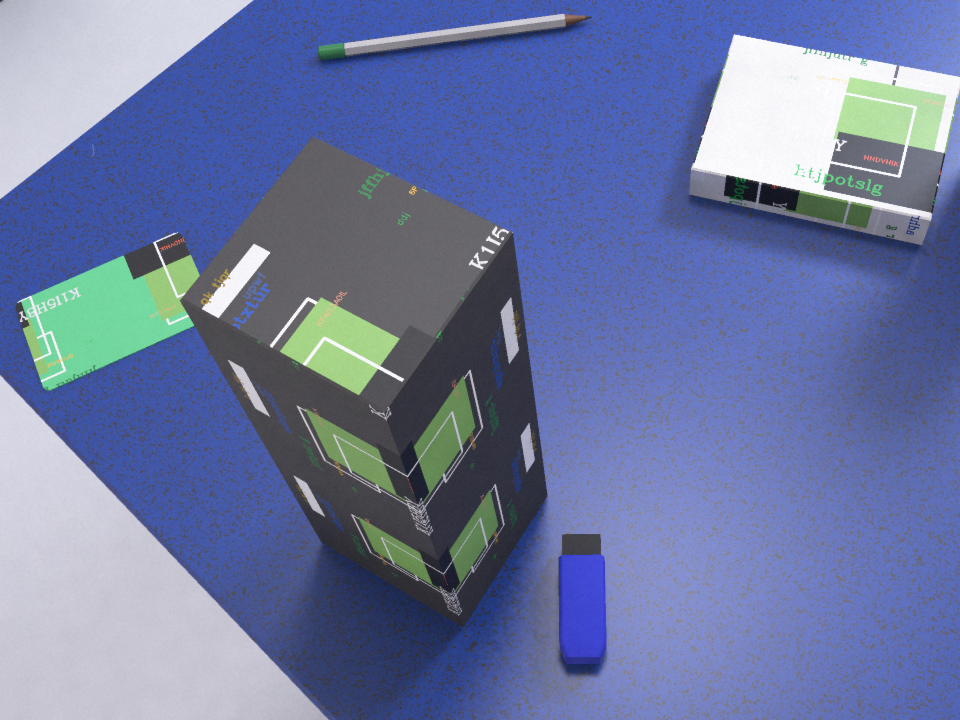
farther from camera: the box at column 826, row 138 than the plug at column 582, row 599? Yes or no? Answer: Yes.
How far into the scene is the card at column 109, row 311, counting from the camera (mm)? Just the number. Answer: 627
If you stretched a string from the plug at column 582, row 599 straight to the box at column 826, row 138, how long would it be (mm)? Just the number. Answer: 245
Let me know the depth of the spot at column 370, row 490. Report lengths in mm. Just the number. Answer: 439
